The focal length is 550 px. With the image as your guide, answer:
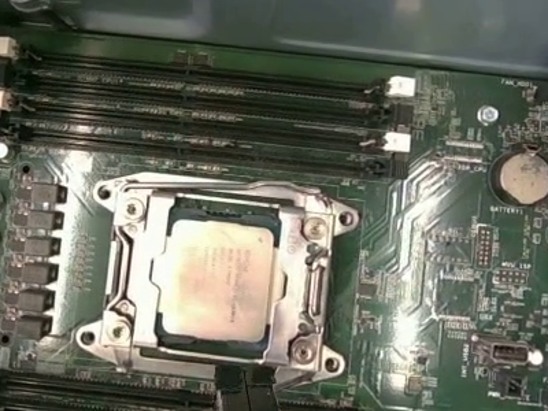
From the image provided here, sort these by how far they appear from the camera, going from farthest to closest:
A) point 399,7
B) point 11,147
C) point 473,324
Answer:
1. point 473,324
2. point 11,147
3. point 399,7

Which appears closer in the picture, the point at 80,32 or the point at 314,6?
the point at 314,6

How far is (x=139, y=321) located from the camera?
0.657ft

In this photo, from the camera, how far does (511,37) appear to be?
0.189 meters

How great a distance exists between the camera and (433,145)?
0.220m

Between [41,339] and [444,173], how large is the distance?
0.169 m

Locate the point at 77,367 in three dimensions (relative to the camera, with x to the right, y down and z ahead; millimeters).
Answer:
(-75, 62, 203)

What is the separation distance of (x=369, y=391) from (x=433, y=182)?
8.4 cm

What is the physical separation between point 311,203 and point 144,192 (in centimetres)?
6.4

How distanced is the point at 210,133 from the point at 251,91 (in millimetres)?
24

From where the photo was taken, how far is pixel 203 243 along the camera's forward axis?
202 millimetres

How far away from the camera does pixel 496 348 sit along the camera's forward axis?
21.0 cm

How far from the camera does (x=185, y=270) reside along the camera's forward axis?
201 millimetres

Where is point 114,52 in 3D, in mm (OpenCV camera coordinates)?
(-63, -60, 206)

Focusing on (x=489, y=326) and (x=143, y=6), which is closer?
(x=143, y=6)

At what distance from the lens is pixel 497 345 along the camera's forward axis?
0.211 meters

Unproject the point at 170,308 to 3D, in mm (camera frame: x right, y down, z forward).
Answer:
(-38, 38, 200)

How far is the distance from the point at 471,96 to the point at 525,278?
0.074 metres

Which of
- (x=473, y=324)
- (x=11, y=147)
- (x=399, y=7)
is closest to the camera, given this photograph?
(x=399, y=7)

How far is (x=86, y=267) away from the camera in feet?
0.668

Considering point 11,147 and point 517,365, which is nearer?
point 11,147

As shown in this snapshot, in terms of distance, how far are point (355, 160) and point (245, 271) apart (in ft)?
0.196

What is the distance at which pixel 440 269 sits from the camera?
0.220 meters
